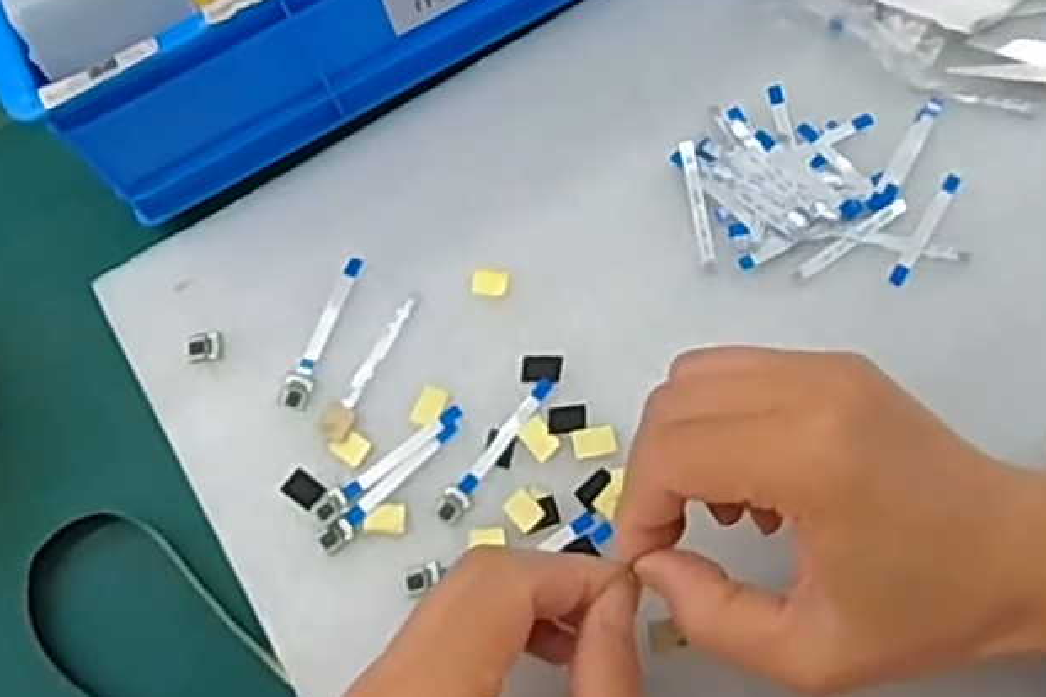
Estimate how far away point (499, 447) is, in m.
0.38
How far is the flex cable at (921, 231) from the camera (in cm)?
40.6
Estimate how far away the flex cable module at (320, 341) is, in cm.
40.3
